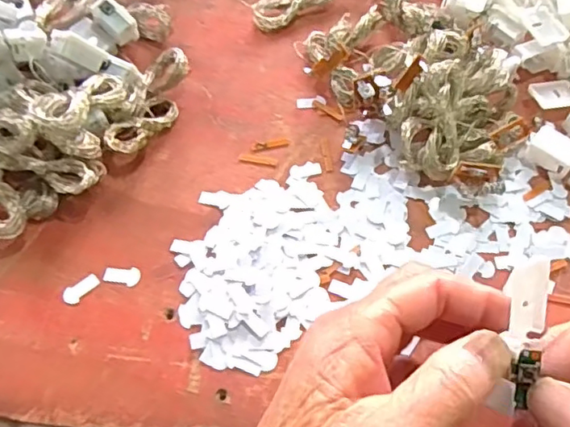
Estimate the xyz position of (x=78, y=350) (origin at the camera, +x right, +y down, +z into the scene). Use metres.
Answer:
(-0.095, 0.063, 0.268)

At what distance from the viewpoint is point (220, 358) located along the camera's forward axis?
0.867ft

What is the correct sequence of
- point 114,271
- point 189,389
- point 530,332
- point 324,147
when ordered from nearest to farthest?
point 530,332
point 189,389
point 114,271
point 324,147

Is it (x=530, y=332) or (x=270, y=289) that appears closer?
(x=530, y=332)

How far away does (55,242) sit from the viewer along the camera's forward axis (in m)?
0.296

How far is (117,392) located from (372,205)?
15.3 centimetres

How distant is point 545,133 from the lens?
309 mm

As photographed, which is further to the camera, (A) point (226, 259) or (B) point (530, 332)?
(A) point (226, 259)

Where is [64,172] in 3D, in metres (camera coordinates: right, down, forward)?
(-0.115, -0.022, 0.298)

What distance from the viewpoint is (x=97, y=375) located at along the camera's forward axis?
0.263 metres

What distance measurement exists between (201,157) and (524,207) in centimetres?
18.0

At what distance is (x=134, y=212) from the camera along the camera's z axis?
0.997 ft

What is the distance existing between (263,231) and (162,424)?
101 mm

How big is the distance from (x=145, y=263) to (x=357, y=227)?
0.361 feet

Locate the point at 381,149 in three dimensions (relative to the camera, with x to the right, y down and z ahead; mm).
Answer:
(55, -37, 318)

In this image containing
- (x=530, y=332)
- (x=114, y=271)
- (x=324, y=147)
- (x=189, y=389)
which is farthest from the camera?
(x=324, y=147)

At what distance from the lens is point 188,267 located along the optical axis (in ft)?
0.941

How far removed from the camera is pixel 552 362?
192 millimetres

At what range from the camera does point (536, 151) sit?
0.308m

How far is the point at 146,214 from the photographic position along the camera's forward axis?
30.2 cm

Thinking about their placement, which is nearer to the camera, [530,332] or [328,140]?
[530,332]

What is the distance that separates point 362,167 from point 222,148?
0.081m

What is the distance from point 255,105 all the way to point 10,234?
149mm
